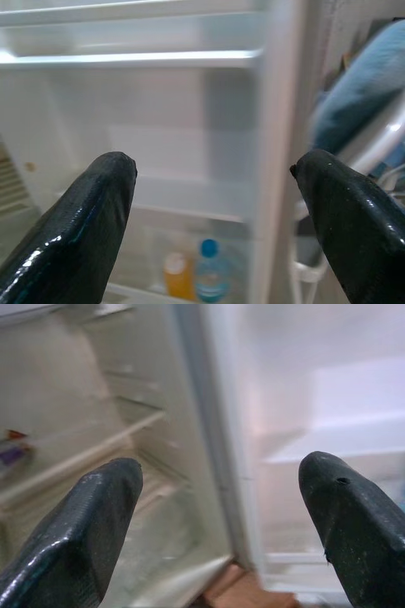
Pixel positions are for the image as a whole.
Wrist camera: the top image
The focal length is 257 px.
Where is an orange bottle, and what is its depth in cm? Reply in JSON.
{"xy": [177, 275], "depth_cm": 45.4}
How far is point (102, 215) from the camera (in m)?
0.067
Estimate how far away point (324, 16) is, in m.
0.210
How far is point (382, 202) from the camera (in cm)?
6.4
